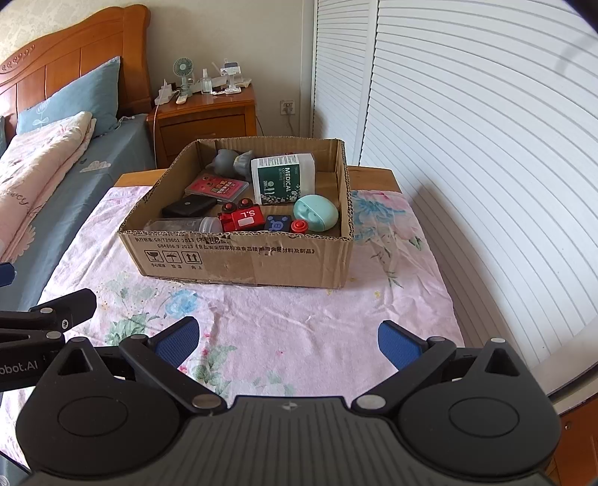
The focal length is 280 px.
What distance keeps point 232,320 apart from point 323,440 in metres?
0.25

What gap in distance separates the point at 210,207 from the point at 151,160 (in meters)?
0.93

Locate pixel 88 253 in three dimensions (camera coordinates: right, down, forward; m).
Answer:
(-0.312, -0.005, 0.351)

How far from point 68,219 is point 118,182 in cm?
23.8

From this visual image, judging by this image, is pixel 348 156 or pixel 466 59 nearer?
pixel 466 59

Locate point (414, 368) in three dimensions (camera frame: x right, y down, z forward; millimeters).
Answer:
(35, 32, 69)

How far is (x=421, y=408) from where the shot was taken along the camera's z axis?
5.1cm

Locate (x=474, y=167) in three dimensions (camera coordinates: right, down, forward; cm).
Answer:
(30.1, -14.5, 36.4)

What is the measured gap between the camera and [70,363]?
6.2 centimetres

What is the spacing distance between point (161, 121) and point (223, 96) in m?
0.29

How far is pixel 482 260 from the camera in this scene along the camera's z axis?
38.0 cm

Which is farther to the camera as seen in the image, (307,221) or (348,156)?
(348,156)

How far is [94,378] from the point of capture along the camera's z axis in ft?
0.18

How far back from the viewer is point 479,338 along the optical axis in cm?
39.1

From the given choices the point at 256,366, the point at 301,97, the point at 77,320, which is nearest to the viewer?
the point at 77,320

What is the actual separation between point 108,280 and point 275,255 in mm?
234

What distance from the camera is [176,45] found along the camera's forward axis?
3.358ft

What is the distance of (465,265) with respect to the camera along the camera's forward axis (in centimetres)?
42.8

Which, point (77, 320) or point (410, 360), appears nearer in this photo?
point (410, 360)

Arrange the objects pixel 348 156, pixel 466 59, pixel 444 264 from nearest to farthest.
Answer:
pixel 466 59
pixel 444 264
pixel 348 156

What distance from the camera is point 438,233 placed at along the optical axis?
50.1cm

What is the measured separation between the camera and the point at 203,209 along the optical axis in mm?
360

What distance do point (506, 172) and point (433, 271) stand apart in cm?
19.4
